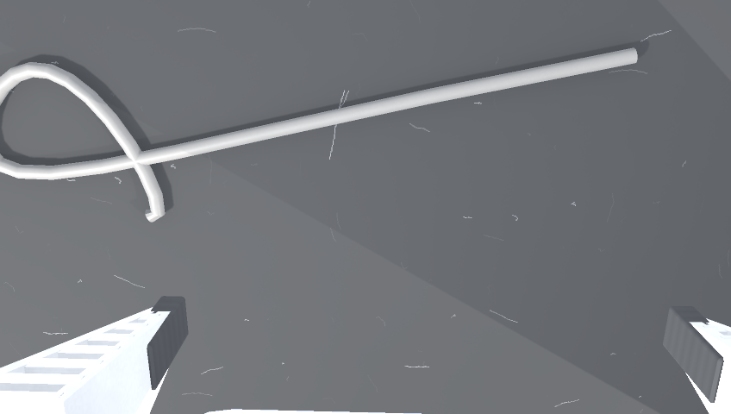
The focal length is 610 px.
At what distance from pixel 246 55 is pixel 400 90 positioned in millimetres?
56

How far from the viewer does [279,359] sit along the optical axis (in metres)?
0.255

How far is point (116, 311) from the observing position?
0.817 feet

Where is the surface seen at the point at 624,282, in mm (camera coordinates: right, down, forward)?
(102, 30, 239)

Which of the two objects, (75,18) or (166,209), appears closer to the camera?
(75,18)

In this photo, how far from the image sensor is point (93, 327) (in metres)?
0.252

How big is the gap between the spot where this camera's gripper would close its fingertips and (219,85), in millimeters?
126

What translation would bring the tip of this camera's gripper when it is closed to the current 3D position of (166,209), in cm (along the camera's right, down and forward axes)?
(-8.9, -2.4, 10.0)

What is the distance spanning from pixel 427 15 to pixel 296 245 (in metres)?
0.098

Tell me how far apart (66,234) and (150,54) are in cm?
8.0

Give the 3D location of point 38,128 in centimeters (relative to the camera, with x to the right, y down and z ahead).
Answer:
(-12.0, -2.9, 22.4)

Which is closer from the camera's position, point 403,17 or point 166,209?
point 403,17

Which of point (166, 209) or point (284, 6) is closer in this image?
point (284, 6)

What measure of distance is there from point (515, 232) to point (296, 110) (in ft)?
0.309

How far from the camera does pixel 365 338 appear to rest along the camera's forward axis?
25.0cm

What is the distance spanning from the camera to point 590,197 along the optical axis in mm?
228

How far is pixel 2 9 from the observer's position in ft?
0.691

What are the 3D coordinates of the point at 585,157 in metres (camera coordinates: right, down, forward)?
(0.081, -0.018, 0.223)

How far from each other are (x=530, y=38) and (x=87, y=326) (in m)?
0.207

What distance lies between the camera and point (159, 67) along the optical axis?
0.216 meters

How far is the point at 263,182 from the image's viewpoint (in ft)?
0.752

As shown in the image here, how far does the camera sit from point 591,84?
0.703 ft

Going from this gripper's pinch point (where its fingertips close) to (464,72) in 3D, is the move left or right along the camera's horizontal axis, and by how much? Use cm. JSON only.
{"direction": "right", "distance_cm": 2.2}

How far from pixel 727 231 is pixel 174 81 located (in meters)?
0.213
